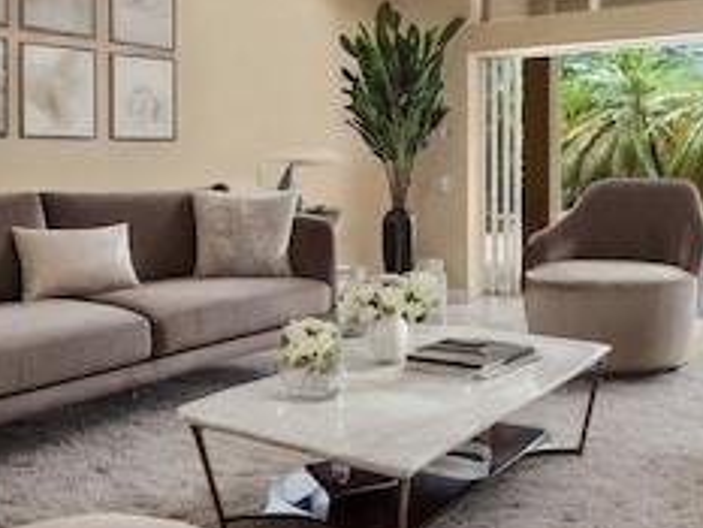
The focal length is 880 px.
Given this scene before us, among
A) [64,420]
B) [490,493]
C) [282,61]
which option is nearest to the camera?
[490,493]

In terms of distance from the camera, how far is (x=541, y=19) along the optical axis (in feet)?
20.2

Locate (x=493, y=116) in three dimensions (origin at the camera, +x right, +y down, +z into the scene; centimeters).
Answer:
(114, -120, 685)

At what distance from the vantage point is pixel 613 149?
10.3m

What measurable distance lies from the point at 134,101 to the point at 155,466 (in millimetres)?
2554

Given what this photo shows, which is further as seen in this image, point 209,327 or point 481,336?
point 209,327

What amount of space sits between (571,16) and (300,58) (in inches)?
77.1

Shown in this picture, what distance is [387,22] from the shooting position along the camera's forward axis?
227 inches

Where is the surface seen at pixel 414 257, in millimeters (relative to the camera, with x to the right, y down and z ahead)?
(499, -72, 6786)

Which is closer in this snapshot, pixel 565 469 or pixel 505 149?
pixel 565 469

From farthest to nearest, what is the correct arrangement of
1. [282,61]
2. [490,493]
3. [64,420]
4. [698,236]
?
[282,61], [698,236], [64,420], [490,493]

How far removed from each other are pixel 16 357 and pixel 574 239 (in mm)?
2990

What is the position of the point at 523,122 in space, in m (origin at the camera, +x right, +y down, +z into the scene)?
(1.52, -1.26, 7.53)

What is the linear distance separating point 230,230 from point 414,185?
269 centimetres

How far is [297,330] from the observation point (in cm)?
263

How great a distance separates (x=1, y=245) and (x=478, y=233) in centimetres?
385

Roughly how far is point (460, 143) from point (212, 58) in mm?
2167

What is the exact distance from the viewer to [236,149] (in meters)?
5.75

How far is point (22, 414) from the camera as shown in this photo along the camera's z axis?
325 centimetres

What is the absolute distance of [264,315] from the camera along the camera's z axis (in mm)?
4231

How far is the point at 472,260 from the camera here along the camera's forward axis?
6.86 meters

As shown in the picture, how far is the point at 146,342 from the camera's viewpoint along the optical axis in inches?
145

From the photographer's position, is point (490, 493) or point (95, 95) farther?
point (95, 95)
